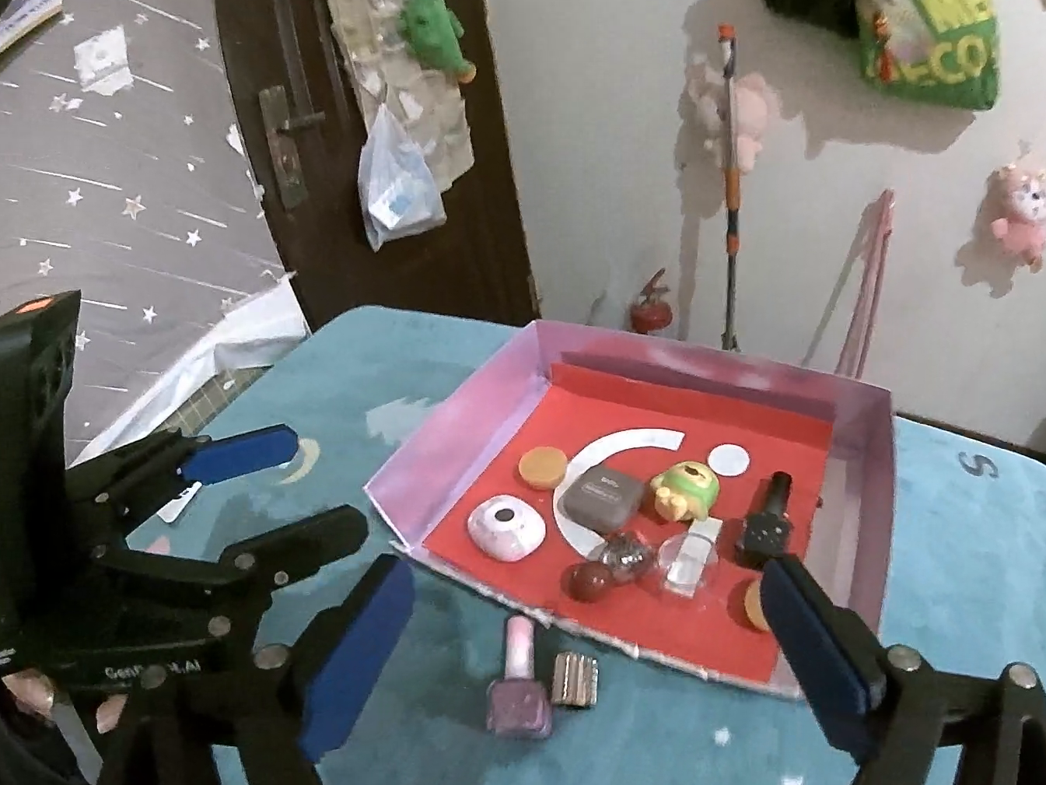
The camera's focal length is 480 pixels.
Operator: The white oval case near (505,527) less wide than 25 mm? (Y/N)
Robot: N
Operator: Given the black bottle near (767,523) and the small ribbed block near (575,679), return the one farther from the camera. Reply in plain English.
Robot: Of the two, the black bottle near (767,523) and the small ribbed block near (575,679), the farther is the black bottle.
Operator: Along the viewing direction, how far away is the white oval case near (505,527), in mm? Reply in plain English.
Robot: The camera's distance to the white oval case near (505,527) comes out to 308 mm.
